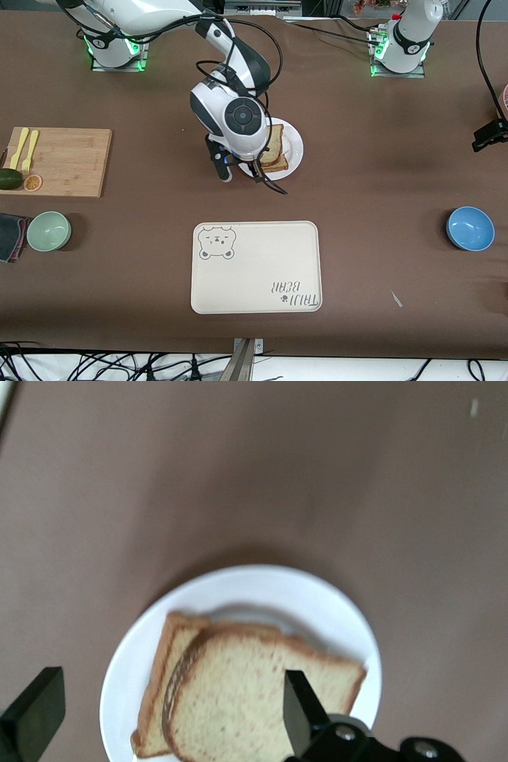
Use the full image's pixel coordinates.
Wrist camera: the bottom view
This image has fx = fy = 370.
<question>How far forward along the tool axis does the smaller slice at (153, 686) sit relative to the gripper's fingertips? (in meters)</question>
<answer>Roughly 0.094m.</answer>
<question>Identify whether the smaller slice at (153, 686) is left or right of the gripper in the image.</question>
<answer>For the smaller slice at (153, 686), it's left.</answer>
